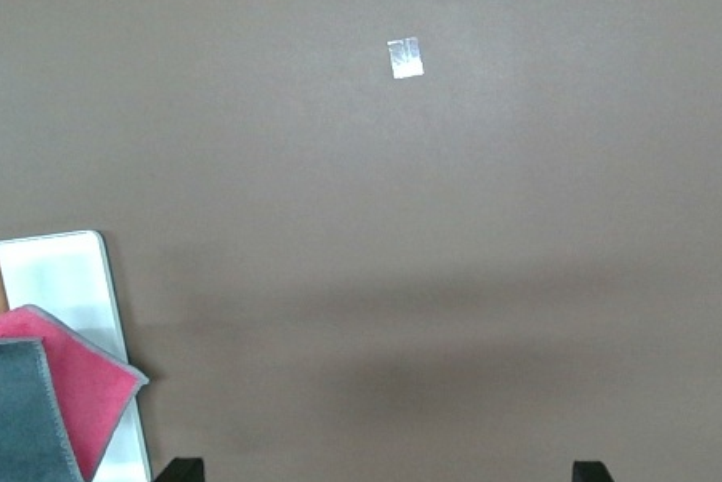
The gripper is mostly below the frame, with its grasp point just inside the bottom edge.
**Question:** Am I, at my fingertips, closer than 20 centimeters to the cloth at (10, 399)? Reply YES or NO.
**Answer:** NO

